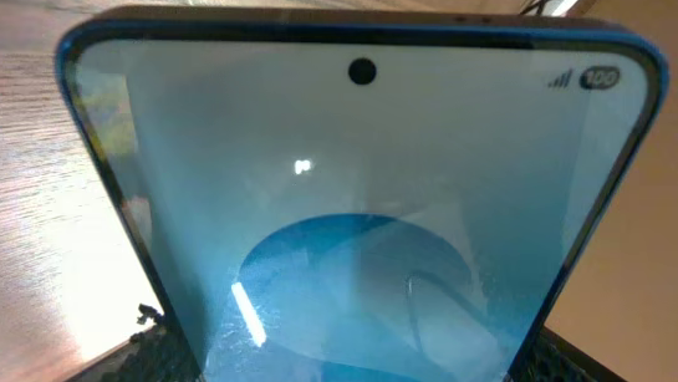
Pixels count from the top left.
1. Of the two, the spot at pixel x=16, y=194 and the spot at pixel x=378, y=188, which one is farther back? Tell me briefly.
It would be the spot at pixel x=16, y=194.
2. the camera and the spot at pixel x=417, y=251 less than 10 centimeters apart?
Yes
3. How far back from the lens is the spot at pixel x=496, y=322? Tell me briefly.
It's roughly 8.5 centimeters from the lens.
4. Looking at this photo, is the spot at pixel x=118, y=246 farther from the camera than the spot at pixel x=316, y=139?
Yes
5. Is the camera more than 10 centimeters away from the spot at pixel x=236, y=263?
No
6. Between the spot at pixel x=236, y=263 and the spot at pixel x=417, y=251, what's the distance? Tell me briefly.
Around 3.6 centimeters, point to point.
